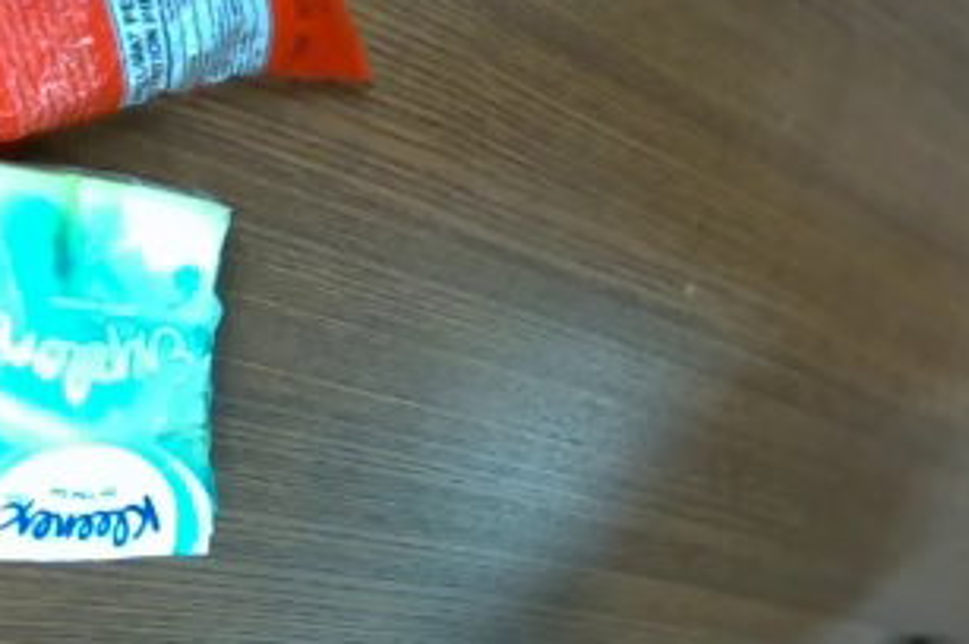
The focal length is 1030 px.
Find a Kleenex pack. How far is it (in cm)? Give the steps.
Position in the image: (80, 361)
Endpoints: (66, 559), (88, 174)
Size in the image = √((88 − 66)² + (559 − 174)²) = 386 px
True size ≈ 7.1 cm
Distance from the camera = focal length × true size ÷ size in the image = 1030 × 7.1 ÷ 386 = 18.9 cm
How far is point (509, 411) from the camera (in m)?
0.28
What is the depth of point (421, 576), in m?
0.27
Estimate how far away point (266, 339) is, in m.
0.24
